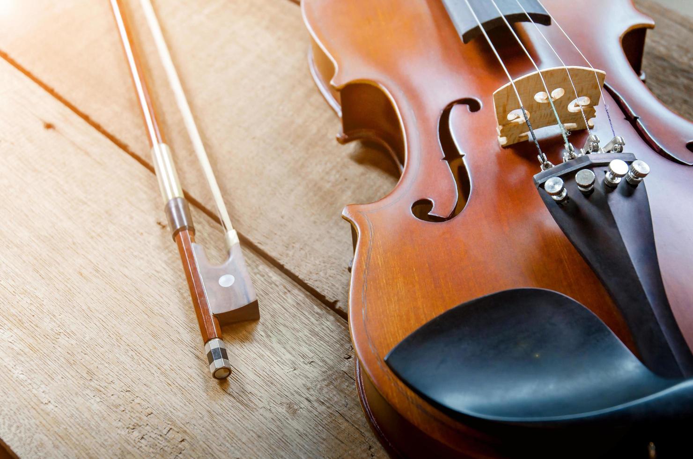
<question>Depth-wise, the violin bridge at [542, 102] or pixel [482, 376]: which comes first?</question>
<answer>Pixel [482, 376] is nearer the lens.</answer>
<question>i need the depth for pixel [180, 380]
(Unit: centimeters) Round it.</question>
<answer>Around 30 cm.</answer>
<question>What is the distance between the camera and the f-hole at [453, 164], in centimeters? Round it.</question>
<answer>Somewhere near 30 cm.</answer>
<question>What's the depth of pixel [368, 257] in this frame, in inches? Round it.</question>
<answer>Depth: 11 in.</answer>
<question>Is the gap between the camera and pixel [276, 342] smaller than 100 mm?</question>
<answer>No.</answer>
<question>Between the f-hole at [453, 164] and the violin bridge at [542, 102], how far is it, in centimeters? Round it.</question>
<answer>Roughly 4 cm in a straight line.</answer>
